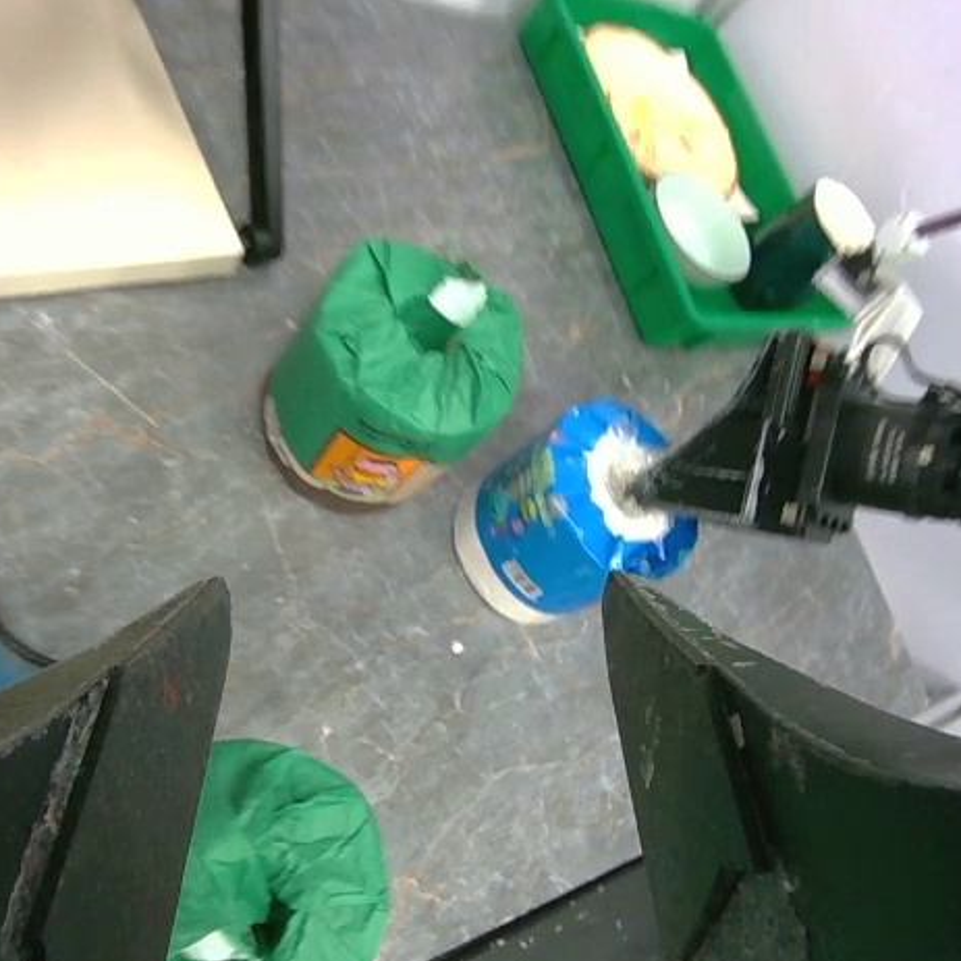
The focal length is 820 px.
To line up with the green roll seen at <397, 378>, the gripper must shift left.
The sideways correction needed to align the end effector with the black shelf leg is 9.7 cm to the left.
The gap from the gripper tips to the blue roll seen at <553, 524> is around 29.4 cm.
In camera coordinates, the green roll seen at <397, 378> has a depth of 38.5 cm.
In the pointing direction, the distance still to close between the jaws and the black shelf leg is 36.0 cm.
